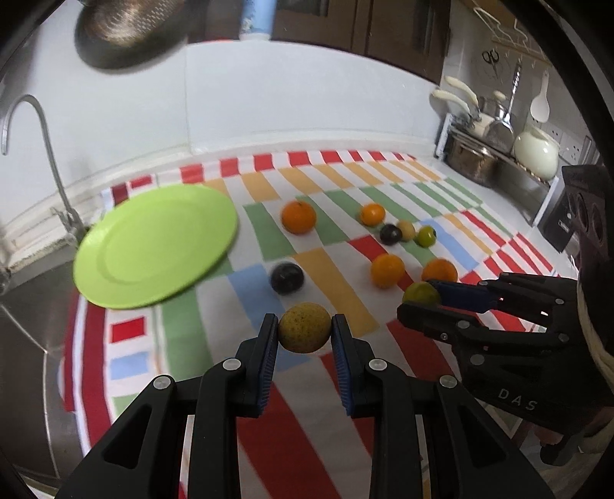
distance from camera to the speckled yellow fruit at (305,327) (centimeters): 11
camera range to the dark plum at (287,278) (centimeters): 20
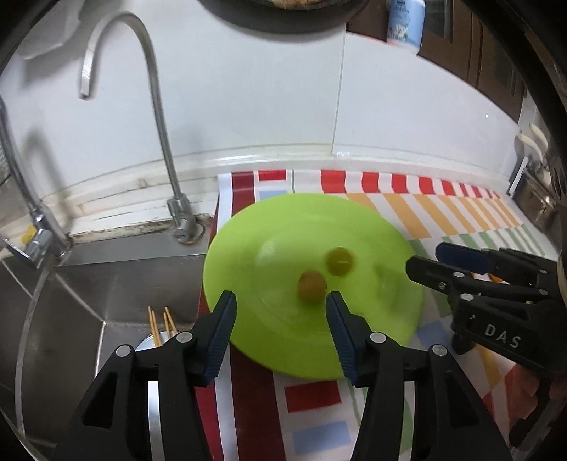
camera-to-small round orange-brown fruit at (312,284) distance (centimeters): 18
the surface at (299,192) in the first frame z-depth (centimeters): 35
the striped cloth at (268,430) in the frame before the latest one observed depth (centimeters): 13
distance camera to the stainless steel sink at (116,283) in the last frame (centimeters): 27
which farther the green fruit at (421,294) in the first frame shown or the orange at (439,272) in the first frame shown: orange
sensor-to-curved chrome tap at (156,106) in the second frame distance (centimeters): 15
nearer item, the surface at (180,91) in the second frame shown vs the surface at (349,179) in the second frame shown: surface at (180,91) in the second frame shown
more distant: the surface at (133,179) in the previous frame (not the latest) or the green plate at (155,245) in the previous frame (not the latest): surface at (133,179) in the previous frame (not the latest)
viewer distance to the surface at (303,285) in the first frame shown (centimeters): 21
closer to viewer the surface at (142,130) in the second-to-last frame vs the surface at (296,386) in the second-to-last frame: surface at (296,386) in the second-to-last frame
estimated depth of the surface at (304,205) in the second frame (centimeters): 27
